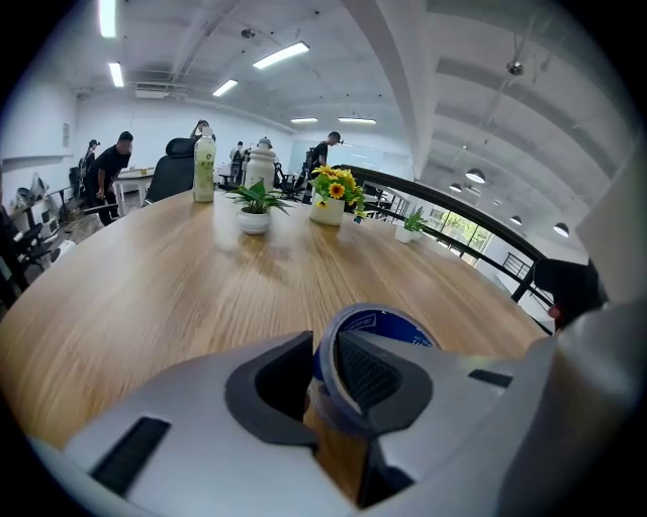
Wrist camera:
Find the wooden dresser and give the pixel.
I can't spot any wooden dresser.

